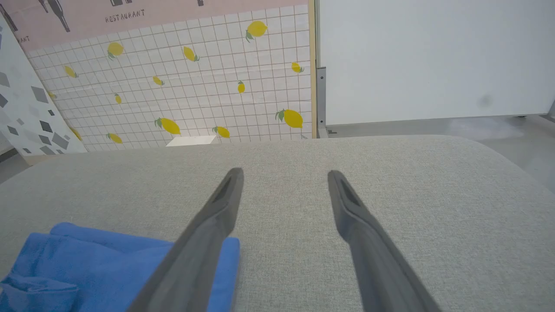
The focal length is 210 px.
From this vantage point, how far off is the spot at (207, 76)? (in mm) About 882 mm
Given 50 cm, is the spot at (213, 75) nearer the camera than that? No
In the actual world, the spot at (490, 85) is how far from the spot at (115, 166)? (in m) About 1.449 m
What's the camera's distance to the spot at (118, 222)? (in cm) About 29.1 cm
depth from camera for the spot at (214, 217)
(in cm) About 7.8 cm
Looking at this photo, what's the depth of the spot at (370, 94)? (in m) About 1.028 m
